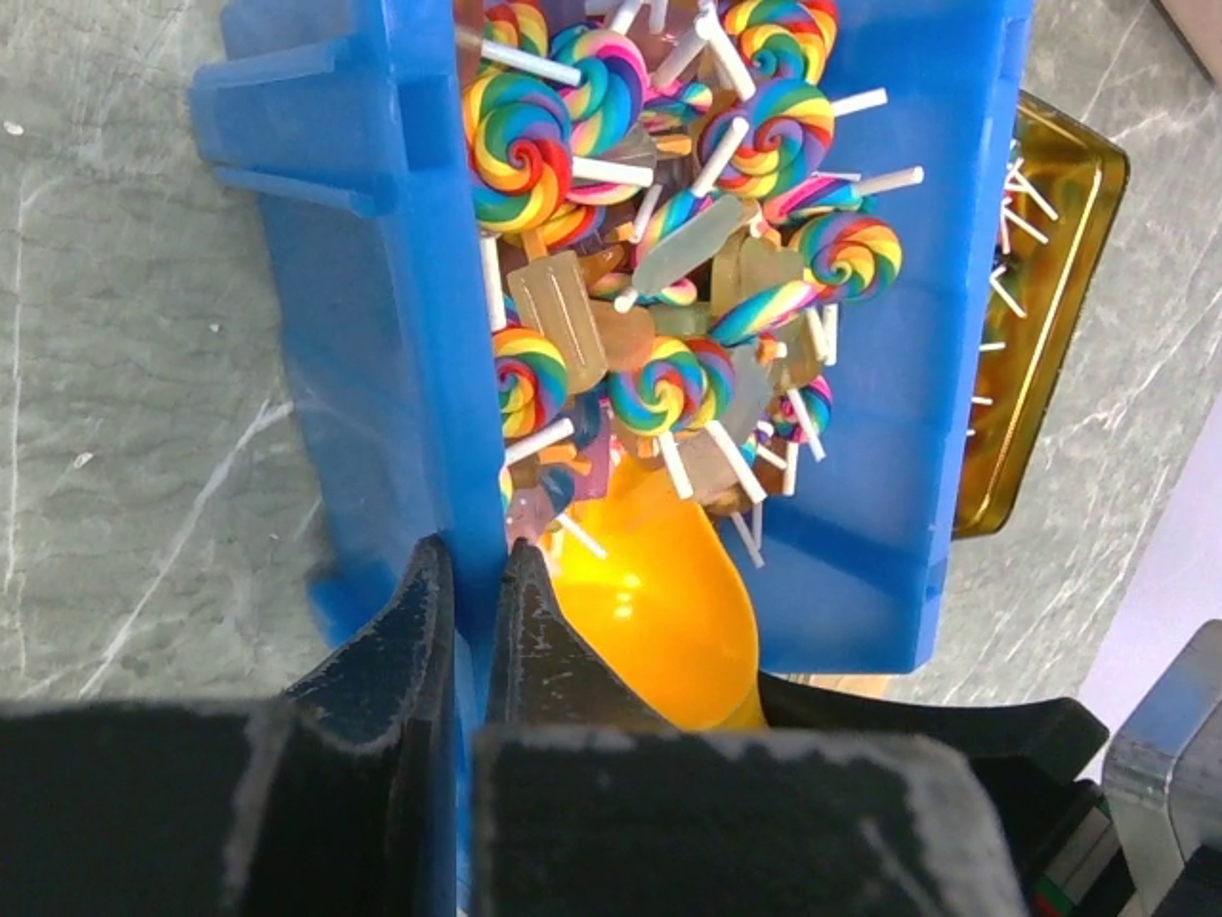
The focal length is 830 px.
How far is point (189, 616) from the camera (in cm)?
23.2
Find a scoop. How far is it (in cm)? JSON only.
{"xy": [655, 602], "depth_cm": 24.2}
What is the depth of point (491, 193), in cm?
16.3
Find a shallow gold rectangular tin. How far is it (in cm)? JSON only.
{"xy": [1077, 167], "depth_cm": 34.3}
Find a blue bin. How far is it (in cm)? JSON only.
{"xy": [329, 106], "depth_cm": 12.6}
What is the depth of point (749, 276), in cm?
20.2
